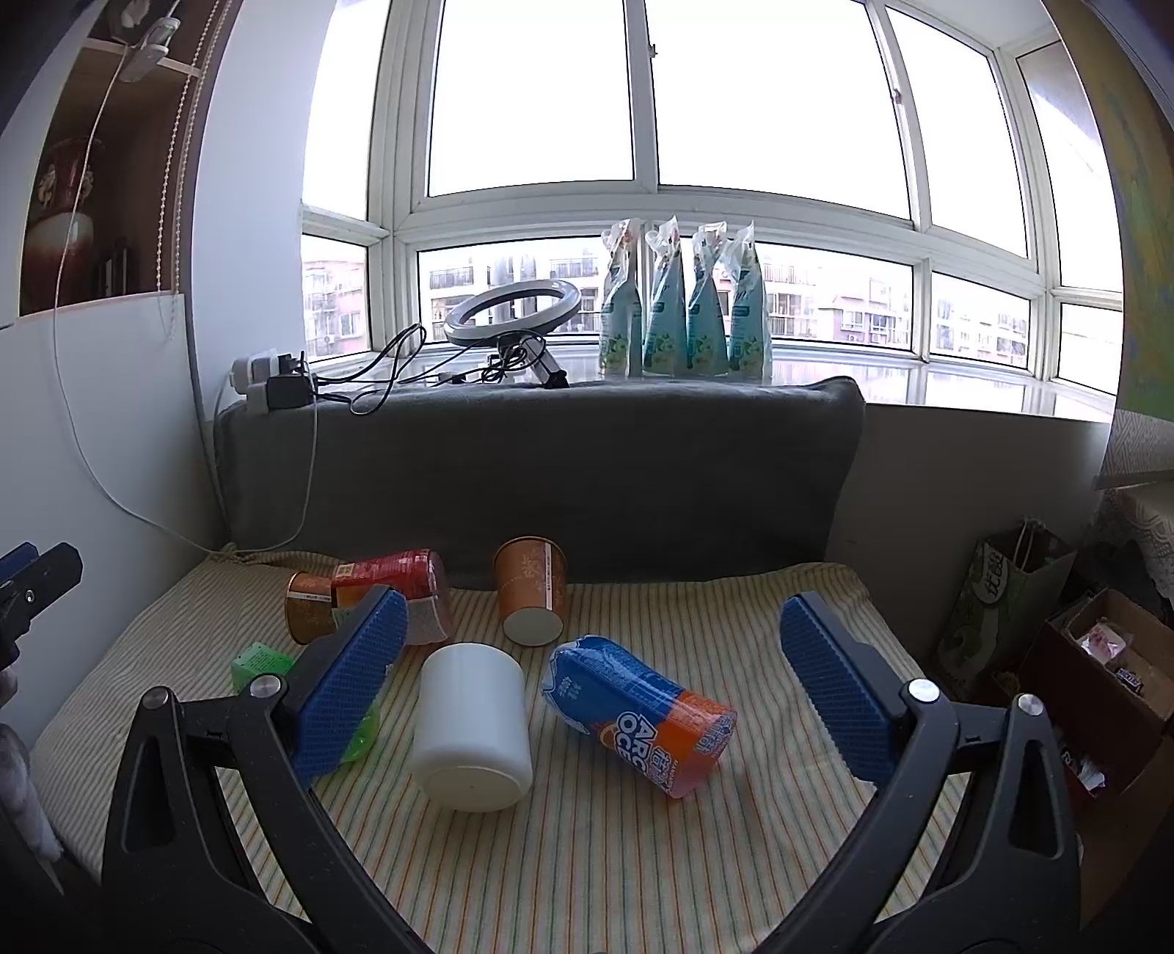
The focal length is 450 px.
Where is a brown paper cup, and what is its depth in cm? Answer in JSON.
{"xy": [531, 589], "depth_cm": 36.2}
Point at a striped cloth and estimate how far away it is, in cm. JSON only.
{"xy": [624, 844], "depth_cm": 18.8}
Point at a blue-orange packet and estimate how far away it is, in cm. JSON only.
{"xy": [639, 712], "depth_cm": 22.9}
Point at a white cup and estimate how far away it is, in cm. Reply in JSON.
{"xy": [472, 727], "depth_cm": 20.9}
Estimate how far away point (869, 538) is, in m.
0.482
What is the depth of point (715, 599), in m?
0.406
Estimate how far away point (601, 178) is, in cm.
103.9
